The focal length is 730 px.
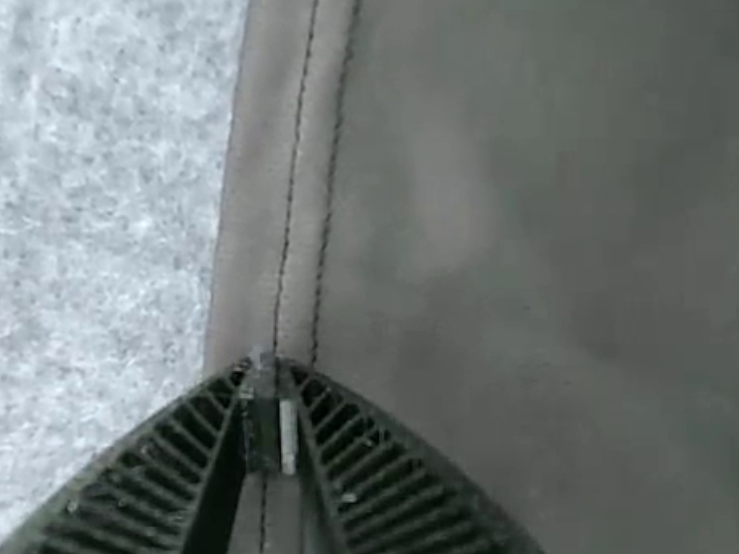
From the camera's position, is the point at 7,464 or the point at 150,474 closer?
the point at 150,474

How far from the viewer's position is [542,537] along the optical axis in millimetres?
135

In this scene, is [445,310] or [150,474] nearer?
[150,474]

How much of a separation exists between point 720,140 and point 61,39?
110mm

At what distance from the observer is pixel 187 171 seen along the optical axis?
0.403 feet

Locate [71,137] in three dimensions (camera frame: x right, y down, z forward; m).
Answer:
(-0.050, -0.024, 0.120)

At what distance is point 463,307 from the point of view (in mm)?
126

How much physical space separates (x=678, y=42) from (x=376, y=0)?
0.162ft

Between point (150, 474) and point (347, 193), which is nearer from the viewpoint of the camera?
point (150, 474)

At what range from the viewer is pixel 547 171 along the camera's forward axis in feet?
0.407

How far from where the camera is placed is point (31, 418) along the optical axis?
0.416 ft

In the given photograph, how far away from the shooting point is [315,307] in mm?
123

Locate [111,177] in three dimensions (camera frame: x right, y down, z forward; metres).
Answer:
(-0.044, -0.017, 0.121)

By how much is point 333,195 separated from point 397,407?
0.126 feet

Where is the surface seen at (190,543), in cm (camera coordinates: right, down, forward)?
(-2.2, 3.2, 8.7)

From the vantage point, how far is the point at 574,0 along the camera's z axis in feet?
0.392

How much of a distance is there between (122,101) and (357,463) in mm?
71

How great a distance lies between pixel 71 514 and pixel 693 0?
0.119 metres

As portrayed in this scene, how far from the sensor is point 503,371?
0.423 feet

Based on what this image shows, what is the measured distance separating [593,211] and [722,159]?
22mm

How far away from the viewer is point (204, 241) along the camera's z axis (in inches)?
4.91
